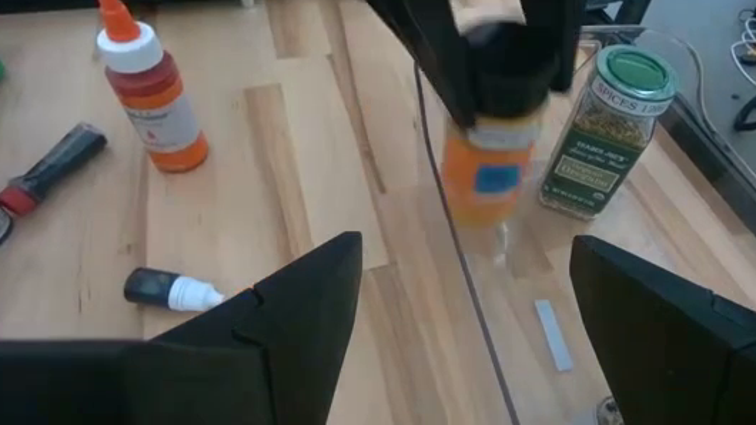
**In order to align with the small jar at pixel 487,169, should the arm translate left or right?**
Compared with the jaws, the small jar at pixel 487,169 is off to the right.

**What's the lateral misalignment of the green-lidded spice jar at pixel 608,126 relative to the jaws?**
The horizontal offset in the image from the tool tip to the green-lidded spice jar at pixel 608,126 is 84 mm right.

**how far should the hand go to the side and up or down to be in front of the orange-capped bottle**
Lining up the fingers on the orange-capped bottle means moving them 166 mm left and 8 mm up.

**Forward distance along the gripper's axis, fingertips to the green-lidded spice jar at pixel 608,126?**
For the fingertips to be even with the green-lidded spice jar at pixel 608,126, the arm must advance 146 mm.

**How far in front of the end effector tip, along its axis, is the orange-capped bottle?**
For the fingertips to be even with the orange-capped bottle, the arm must advance 156 mm.

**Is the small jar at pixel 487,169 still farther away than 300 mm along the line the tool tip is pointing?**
no

